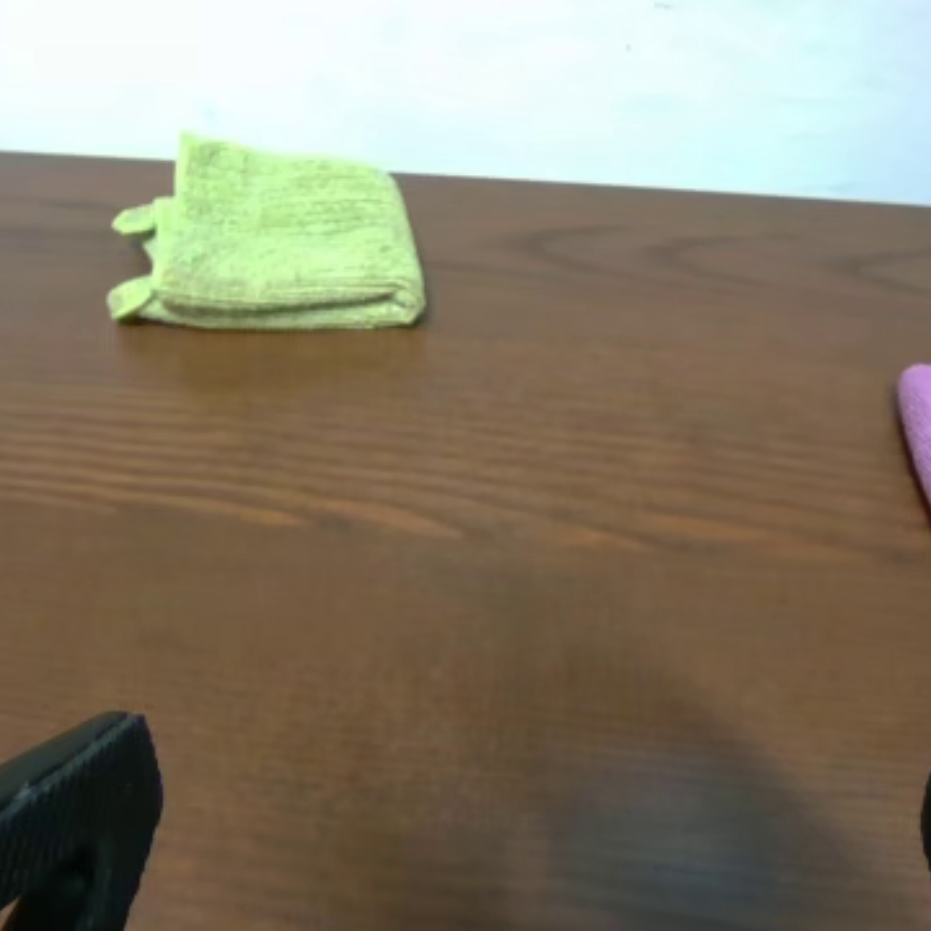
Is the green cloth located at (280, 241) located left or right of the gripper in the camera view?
left

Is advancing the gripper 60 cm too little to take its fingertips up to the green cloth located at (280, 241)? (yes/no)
no

